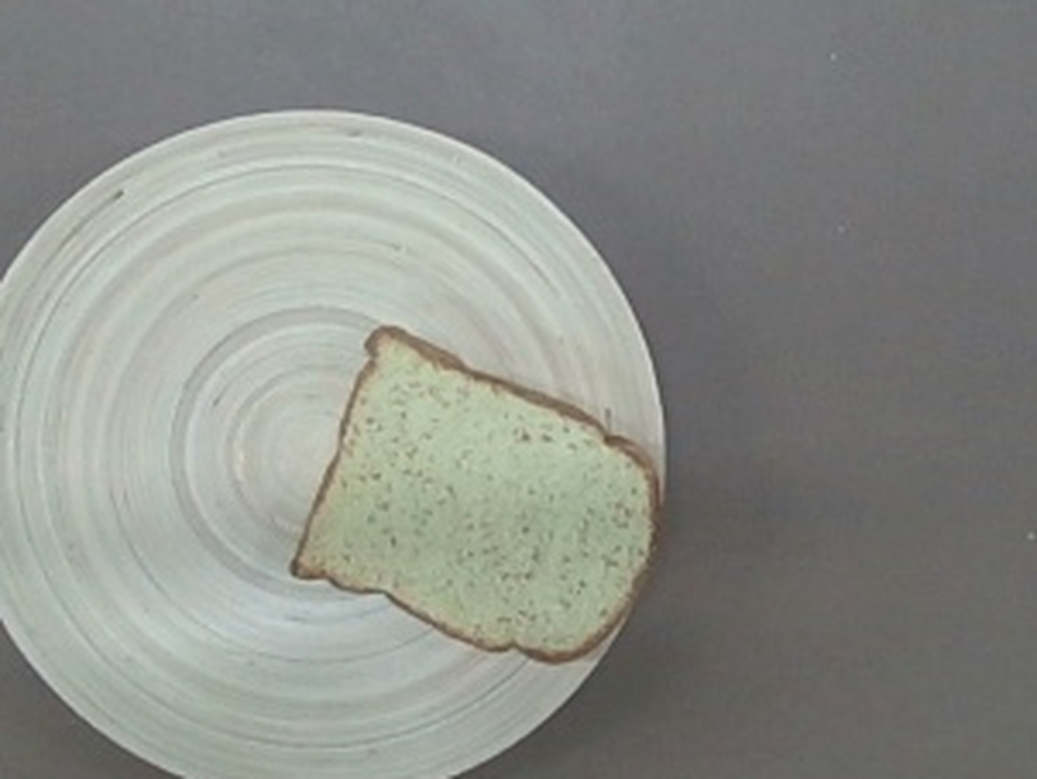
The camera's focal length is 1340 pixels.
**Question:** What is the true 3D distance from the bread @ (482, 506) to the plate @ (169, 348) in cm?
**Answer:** 15.1 cm

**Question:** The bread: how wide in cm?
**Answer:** 13.9 cm

